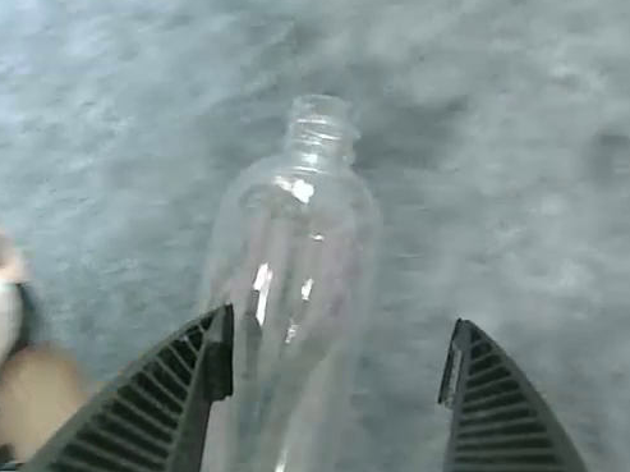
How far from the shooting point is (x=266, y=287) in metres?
0.164

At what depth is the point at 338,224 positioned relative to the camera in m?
0.168

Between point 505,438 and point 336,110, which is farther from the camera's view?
point 336,110

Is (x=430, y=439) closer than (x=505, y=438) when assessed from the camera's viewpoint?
No

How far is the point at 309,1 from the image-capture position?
7.11 inches

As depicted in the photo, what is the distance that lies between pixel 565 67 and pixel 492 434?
0.404ft

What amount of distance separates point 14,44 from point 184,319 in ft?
0.344

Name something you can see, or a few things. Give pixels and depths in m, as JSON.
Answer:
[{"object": "tabletop", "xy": [550, 85], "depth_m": 0.174}, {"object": "uncapped bottle", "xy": [288, 291], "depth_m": 0.164}]

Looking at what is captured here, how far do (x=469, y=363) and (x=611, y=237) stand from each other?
0.080m

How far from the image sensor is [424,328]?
16.6 cm

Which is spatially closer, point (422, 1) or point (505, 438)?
point (505, 438)

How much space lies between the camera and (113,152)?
17.7 centimetres

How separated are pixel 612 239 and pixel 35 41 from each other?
0.187 metres

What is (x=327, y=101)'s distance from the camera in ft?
0.577

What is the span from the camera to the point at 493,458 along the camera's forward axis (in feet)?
0.296

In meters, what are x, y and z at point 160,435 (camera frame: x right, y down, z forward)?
(-0.026, 0.033, 0.094)

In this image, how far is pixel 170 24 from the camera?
7.14 inches

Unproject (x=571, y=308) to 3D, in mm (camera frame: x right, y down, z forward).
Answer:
(73, 21, 167)
